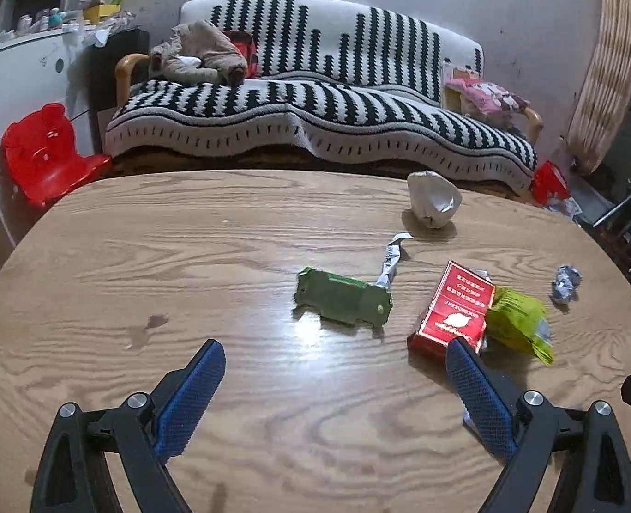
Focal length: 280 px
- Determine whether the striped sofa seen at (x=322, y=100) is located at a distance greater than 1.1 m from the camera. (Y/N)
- N
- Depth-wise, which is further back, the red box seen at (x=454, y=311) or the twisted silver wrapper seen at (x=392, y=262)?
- The twisted silver wrapper
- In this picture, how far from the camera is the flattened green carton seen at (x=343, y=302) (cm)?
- About 22.9 cm
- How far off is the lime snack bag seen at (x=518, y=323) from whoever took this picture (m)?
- About 0.178 m
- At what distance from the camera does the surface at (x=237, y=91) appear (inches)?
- About 30.2 in
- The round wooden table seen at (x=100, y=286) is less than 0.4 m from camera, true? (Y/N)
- Y
